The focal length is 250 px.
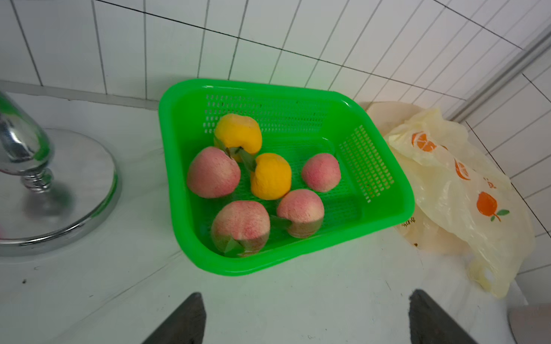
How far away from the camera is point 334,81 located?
51.7 centimetres

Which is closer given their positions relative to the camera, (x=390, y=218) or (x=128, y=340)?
(x=128, y=340)

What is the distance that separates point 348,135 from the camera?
515 mm

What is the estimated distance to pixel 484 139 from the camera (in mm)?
649

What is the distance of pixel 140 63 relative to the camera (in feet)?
1.334

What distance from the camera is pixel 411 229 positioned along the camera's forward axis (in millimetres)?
474

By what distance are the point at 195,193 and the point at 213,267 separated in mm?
126

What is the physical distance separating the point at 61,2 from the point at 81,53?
0.211 ft

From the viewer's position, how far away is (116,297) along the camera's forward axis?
29.3 centimetres

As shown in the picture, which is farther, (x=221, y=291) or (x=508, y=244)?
(x=508, y=244)

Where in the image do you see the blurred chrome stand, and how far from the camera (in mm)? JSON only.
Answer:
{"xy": [4, 151], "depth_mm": 249}

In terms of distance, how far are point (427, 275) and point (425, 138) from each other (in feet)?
0.800

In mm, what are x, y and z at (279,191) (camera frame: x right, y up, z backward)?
(10, -27, -380)

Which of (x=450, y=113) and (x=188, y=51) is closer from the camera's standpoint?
(x=188, y=51)

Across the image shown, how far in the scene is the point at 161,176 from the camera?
1.242 feet

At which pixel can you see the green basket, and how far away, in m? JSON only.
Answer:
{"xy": [293, 248], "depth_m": 0.288}

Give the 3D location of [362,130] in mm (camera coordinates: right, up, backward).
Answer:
(176, 79, -487)

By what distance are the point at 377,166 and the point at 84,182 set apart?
1.453 ft

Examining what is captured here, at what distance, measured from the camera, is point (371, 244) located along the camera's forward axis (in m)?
0.450
